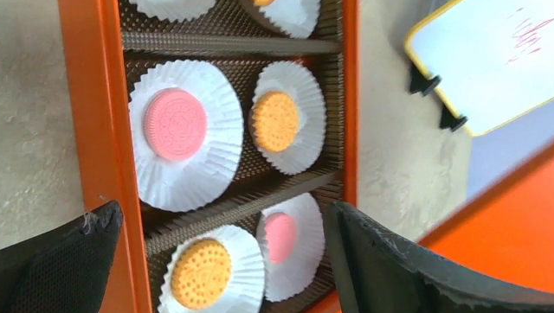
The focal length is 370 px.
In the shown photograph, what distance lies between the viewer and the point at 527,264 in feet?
0.678

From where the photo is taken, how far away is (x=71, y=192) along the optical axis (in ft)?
0.646

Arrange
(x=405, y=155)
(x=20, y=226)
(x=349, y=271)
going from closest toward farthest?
(x=349, y=271)
(x=20, y=226)
(x=405, y=155)

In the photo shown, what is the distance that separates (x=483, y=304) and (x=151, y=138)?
0.188 m

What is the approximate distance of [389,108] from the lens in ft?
1.582

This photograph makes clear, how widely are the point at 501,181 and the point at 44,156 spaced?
0.241m

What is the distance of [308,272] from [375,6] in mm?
299

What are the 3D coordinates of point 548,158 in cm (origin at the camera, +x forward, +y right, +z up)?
(19.2, 13.4, -0.1)

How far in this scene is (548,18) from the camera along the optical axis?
1.513 feet

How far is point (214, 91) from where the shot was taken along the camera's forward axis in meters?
0.241

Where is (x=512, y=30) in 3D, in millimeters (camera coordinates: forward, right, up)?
(463, 283, 153)

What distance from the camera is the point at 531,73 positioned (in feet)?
1.803

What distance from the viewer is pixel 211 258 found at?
25.9cm

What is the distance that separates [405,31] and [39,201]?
46.1 cm

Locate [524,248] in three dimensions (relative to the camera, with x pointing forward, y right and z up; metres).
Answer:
(0.204, 0.129, -0.048)

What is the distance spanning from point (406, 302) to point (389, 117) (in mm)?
418

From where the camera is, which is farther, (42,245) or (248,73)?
(248,73)

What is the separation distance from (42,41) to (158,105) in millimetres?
66

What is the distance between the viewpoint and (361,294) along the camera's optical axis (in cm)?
12.0

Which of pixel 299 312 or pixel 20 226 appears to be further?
pixel 299 312

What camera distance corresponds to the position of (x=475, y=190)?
2.620ft

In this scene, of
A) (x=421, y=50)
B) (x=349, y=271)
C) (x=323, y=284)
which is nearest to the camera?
(x=349, y=271)

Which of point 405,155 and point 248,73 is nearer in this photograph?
point 248,73
